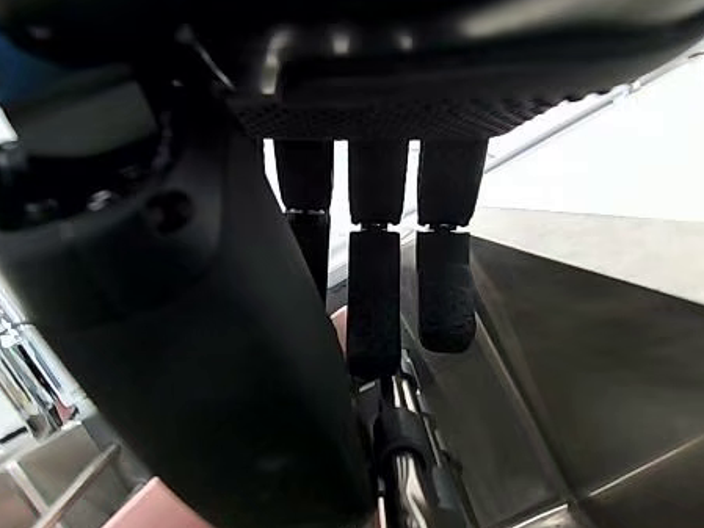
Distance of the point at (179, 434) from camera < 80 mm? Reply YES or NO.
YES
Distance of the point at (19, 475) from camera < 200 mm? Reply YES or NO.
NO
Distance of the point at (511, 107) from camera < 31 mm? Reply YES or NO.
NO
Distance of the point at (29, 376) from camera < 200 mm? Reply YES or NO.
NO
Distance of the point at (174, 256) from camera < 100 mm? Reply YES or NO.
YES
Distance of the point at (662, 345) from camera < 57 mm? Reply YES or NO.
NO
